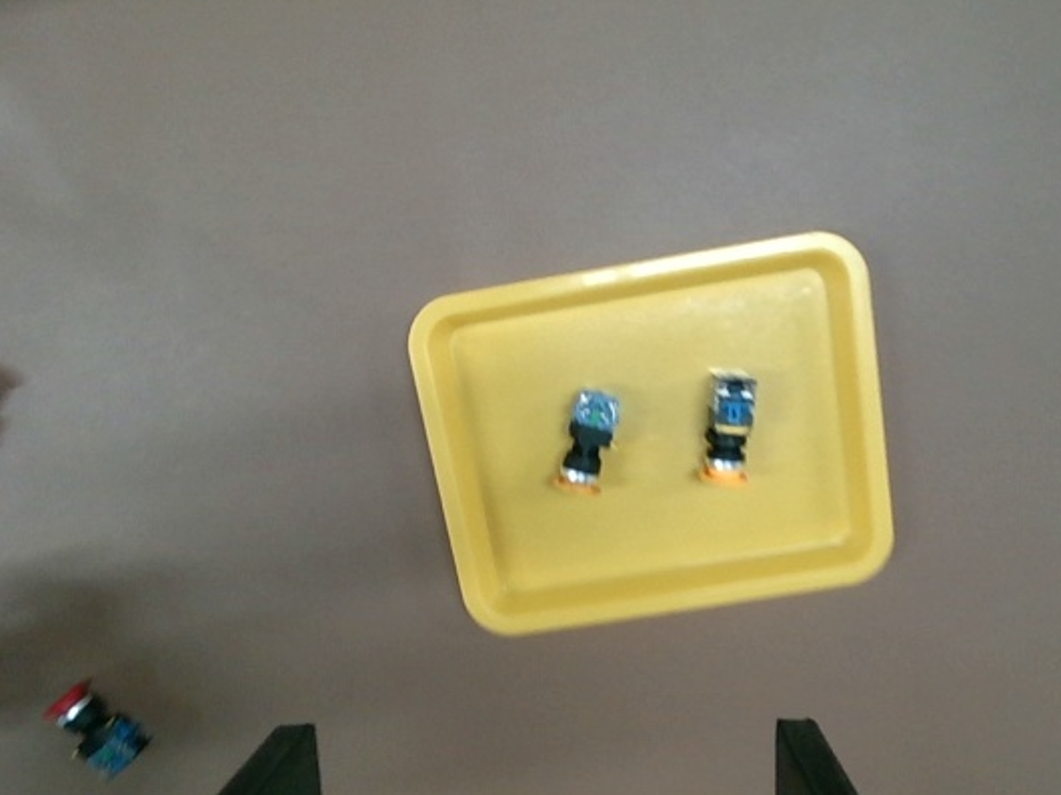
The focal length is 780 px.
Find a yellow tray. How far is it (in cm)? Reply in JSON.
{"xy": [547, 559], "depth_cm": 62.9}
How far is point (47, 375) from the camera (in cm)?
61.3
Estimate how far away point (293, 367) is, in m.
0.60
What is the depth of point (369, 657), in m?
0.65
